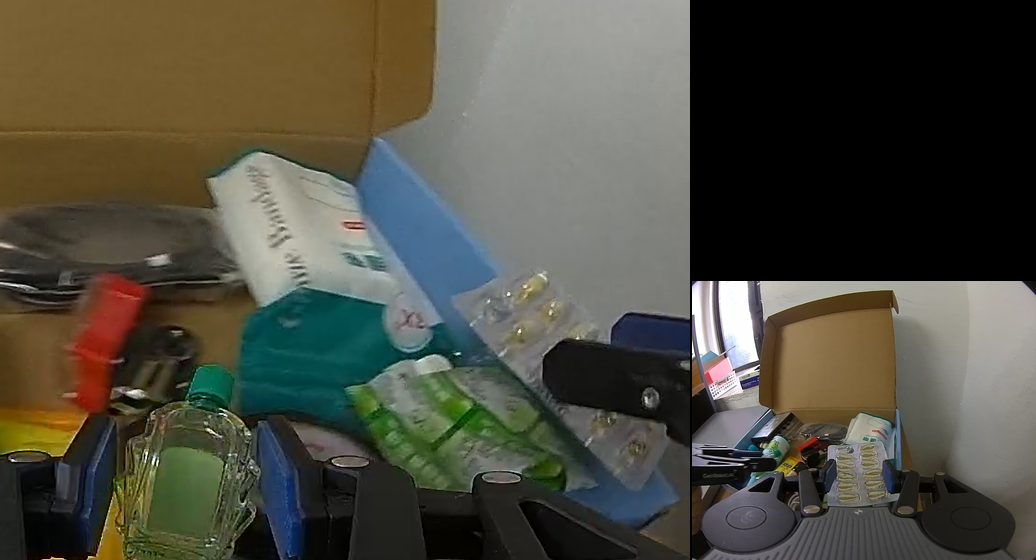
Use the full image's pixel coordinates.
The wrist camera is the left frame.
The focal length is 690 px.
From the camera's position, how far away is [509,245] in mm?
585

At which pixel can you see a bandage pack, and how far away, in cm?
(315,257), 28.2 cm

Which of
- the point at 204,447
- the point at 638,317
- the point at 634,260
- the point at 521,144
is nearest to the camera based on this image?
the point at 204,447

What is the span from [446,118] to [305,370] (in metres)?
0.38

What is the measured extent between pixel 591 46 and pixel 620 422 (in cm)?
38.6

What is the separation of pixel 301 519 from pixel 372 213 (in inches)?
10.87

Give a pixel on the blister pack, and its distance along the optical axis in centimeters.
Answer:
(520, 320), 21.5 centimeters

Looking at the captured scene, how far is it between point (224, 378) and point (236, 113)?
7.40 inches

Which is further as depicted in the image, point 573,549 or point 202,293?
point 202,293

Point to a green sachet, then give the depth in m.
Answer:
[455,415], 0.248 m

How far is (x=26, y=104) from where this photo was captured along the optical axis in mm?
262

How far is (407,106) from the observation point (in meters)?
0.34

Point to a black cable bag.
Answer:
[104, 246]

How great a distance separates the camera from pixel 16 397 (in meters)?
0.21

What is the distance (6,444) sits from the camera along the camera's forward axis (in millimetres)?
193

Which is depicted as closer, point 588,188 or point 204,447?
point 204,447

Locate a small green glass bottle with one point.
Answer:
(188,474)

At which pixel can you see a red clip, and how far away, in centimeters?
(109, 334), 22.4 centimeters

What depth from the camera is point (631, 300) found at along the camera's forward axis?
49.9 cm

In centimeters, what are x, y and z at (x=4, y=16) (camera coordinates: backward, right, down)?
(-24.6, -13.6, -11.0)

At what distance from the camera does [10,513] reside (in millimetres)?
78

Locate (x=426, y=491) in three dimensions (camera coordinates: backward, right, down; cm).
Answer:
(-10.4, 1.3, 3.2)

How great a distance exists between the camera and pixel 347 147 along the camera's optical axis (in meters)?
0.36
